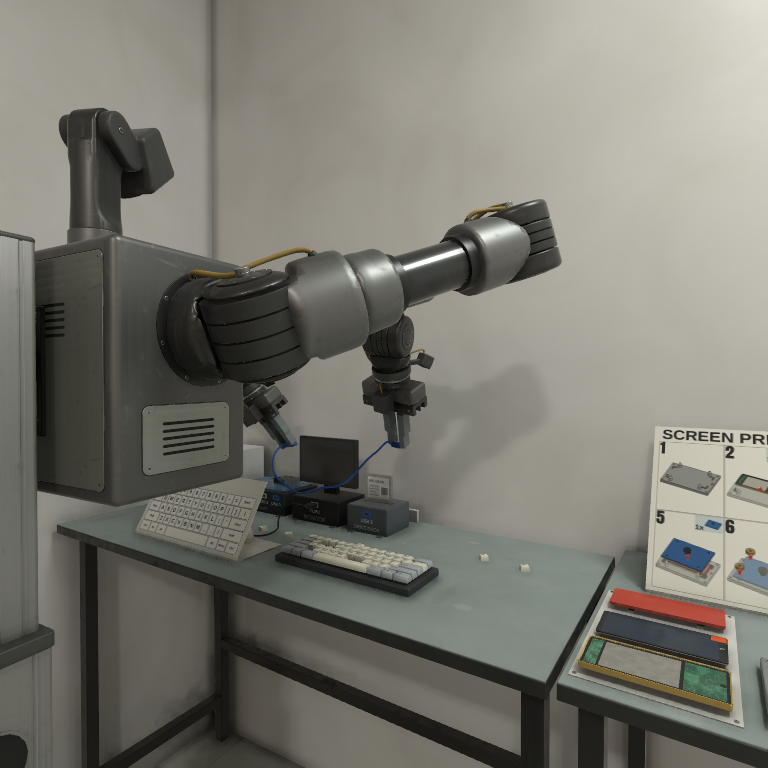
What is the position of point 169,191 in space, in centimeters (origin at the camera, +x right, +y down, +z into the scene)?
(-64.7, -58.1, 153.7)

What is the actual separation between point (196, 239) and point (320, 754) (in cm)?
159.9

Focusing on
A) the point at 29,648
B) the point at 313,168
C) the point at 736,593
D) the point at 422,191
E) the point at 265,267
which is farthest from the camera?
the point at 265,267

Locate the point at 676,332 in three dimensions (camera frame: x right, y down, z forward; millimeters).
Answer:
(584, -103, 1016)

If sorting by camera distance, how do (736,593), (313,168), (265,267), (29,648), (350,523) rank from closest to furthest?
1. (29,648)
2. (736,593)
3. (350,523)
4. (313,168)
5. (265,267)

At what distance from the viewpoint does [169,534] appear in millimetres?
1106

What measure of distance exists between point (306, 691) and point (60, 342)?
4.478 feet

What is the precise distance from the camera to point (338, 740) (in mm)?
1448

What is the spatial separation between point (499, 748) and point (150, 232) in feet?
5.26

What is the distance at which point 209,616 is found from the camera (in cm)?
168.1

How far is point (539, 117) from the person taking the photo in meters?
1.15

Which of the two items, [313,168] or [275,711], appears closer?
[313,168]

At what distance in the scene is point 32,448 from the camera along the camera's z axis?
0.51 meters

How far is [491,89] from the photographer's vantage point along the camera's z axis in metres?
1.20

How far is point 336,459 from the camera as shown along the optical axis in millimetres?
1271

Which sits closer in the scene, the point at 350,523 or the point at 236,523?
the point at 236,523

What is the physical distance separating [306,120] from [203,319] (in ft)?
3.83

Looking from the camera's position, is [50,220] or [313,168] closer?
[50,220]

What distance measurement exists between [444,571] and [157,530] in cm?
64.4

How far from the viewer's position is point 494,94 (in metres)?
1.20

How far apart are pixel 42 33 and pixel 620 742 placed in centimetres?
208.6

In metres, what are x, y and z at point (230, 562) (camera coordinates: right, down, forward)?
(-0.297, 0.346, 0.987)

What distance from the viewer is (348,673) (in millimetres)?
1428
